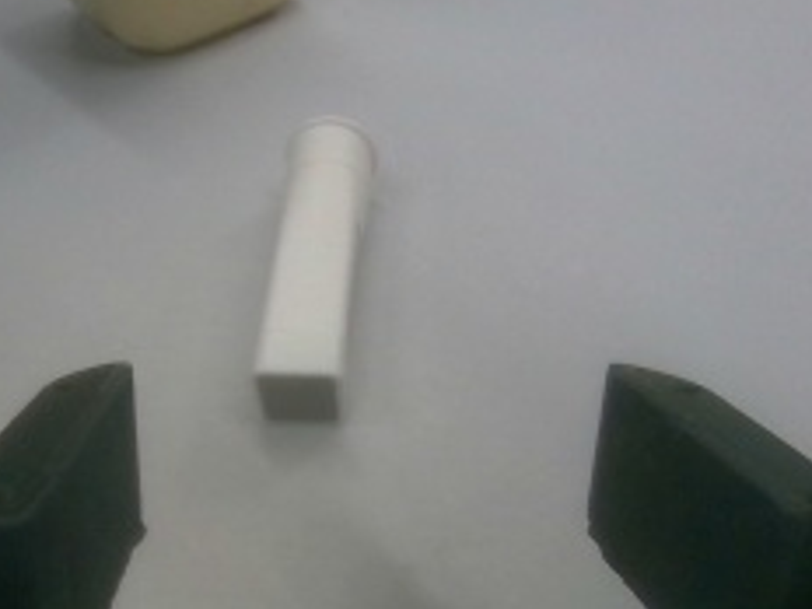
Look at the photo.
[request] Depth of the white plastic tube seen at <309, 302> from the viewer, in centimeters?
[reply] ~17 cm
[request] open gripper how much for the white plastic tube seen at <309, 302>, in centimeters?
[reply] ~2 cm
